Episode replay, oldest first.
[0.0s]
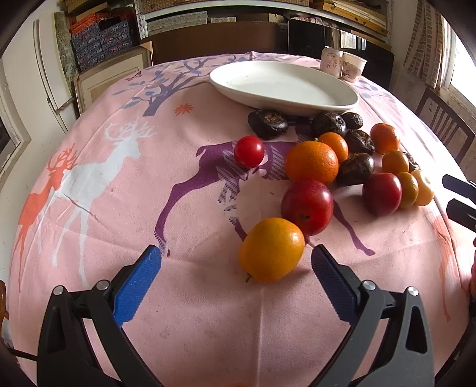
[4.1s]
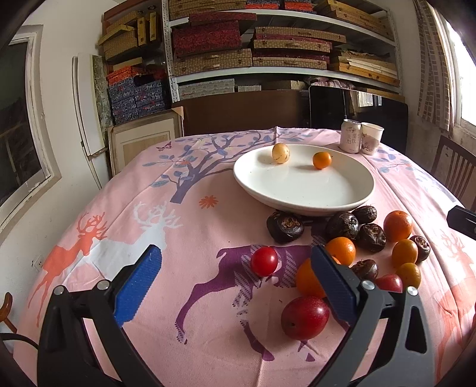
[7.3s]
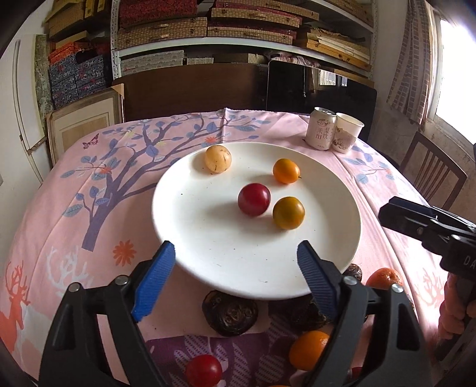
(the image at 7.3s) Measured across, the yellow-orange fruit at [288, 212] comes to four centimetres.
